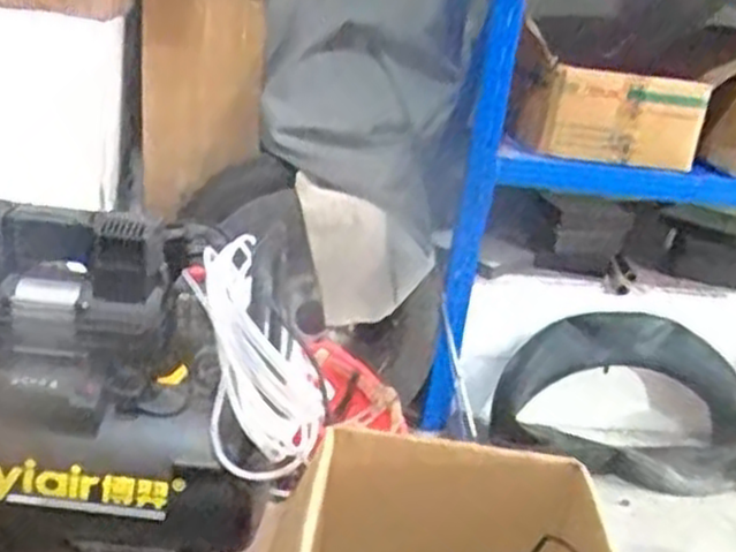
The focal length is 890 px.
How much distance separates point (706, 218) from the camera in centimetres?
173.0

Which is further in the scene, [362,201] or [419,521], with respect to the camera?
[362,201]

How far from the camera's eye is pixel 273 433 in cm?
104.0

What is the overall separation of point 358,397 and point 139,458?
1.648 feet

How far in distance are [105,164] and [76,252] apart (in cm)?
58.5

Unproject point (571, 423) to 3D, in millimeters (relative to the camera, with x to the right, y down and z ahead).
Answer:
(436, 316, 1903)

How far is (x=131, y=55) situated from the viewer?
61.34 inches

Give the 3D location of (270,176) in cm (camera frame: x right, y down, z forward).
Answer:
(-17.4, -17.6, 158.2)

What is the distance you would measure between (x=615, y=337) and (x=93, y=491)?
97.2 cm

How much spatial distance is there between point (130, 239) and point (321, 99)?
67.5 cm

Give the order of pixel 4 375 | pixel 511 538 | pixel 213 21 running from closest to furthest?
1. pixel 511 538
2. pixel 4 375
3. pixel 213 21

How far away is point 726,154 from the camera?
5.233 feet

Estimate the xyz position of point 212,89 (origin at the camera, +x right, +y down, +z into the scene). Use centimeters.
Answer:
(-26.9, -32.3, 154.7)

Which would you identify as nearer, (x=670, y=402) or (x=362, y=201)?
(x=362, y=201)

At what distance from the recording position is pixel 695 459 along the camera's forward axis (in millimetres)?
1539

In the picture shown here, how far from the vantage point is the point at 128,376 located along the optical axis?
3.667ft

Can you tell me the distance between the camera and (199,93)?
1.54 m

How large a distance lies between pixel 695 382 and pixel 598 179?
0.41 meters

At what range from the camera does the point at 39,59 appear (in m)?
1.49

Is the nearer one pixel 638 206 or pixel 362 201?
pixel 362 201

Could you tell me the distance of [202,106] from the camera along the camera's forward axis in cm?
154.2

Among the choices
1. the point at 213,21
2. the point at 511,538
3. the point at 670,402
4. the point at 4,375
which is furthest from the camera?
the point at 670,402

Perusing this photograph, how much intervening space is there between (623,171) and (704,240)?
0.26 meters
